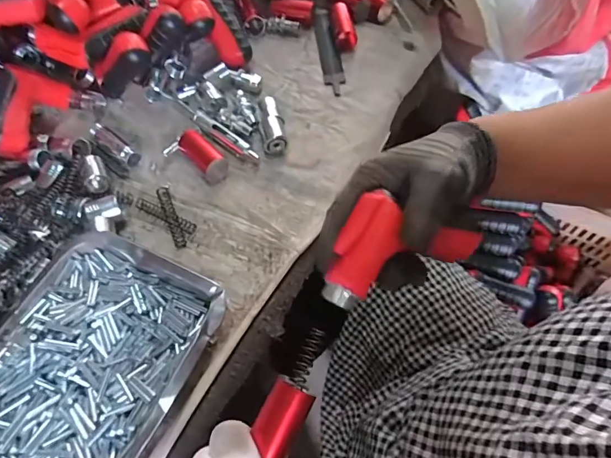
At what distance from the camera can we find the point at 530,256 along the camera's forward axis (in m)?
0.876

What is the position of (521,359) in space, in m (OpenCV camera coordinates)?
(0.136, 0.083, 0.270)

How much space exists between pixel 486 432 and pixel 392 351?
11.55 inches

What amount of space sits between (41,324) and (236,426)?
0.693 ft

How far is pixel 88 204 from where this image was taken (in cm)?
43.2

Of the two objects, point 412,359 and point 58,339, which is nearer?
point 58,339

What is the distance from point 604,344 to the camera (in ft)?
0.752

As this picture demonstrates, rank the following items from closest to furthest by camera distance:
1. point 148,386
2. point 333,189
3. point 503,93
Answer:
point 148,386
point 333,189
point 503,93

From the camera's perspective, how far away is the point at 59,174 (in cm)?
44.2

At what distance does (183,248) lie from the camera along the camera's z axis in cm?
42.9

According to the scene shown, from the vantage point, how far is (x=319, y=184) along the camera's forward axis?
1.546 feet

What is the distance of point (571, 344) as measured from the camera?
9.64 inches

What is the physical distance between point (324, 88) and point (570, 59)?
351 millimetres

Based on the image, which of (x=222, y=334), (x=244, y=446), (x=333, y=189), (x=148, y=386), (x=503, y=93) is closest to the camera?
(x=244, y=446)

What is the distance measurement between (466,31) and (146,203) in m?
0.505

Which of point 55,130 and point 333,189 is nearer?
point 333,189

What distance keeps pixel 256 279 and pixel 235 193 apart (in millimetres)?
110

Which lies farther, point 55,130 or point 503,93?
point 503,93

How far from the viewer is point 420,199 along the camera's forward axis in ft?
0.921

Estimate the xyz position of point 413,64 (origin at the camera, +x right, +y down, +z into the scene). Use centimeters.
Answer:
(14.4, -22.0, 58.2)

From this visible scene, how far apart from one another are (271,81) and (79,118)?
0.815ft

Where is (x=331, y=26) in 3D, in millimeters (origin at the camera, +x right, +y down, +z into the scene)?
(35, -286, 612)

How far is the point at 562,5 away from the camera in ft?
1.883
